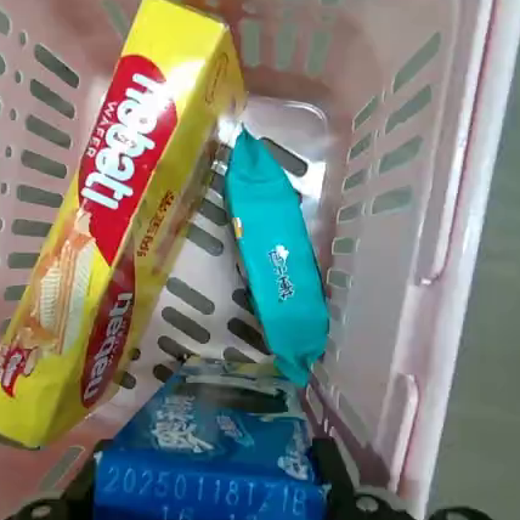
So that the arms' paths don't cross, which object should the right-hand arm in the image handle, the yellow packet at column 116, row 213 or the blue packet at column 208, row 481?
the blue packet

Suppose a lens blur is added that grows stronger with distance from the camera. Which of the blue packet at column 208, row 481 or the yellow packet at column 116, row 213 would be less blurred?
the blue packet

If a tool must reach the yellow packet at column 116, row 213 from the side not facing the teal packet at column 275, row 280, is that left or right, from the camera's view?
left

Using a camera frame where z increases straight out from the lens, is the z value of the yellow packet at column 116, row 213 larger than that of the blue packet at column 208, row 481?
yes

